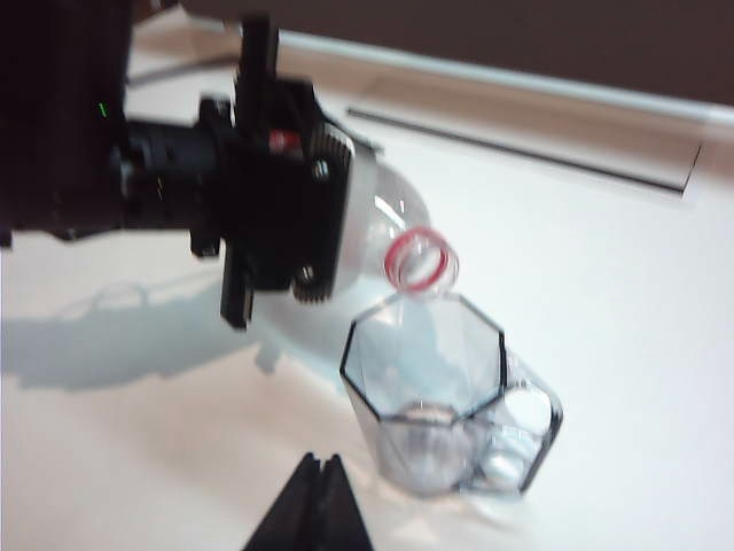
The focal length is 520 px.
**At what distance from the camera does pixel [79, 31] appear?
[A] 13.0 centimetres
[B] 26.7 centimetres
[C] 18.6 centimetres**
[C] 18.6 centimetres

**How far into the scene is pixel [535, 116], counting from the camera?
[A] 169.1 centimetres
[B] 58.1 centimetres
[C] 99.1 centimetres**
[B] 58.1 centimetres

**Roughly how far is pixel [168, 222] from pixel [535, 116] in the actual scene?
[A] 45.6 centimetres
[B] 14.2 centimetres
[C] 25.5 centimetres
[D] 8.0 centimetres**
[A] 45.6 centimetres

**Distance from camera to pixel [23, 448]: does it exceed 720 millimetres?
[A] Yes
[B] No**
[B] No

